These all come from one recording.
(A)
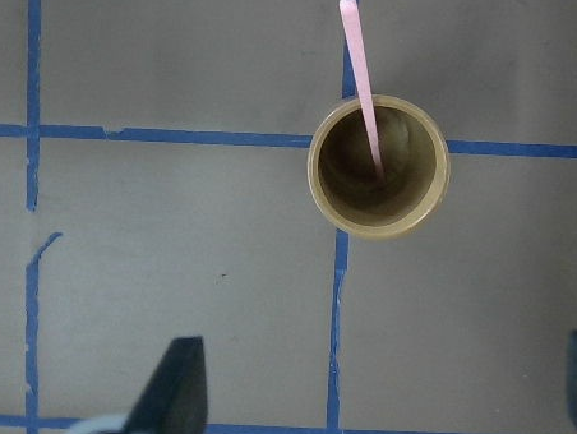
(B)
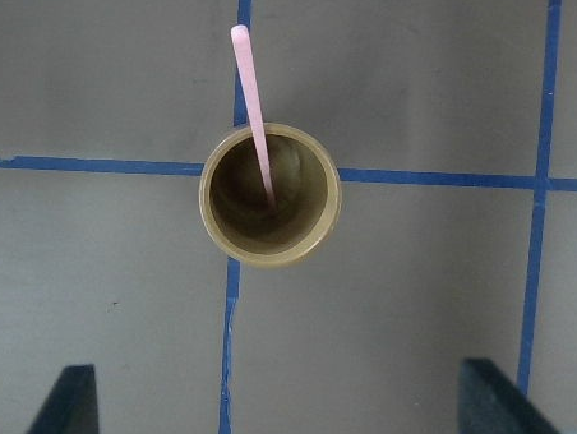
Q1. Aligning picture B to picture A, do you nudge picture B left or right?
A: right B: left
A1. A

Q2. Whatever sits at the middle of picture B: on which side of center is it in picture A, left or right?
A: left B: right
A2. B

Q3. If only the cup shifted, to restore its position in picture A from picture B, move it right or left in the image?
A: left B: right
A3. B

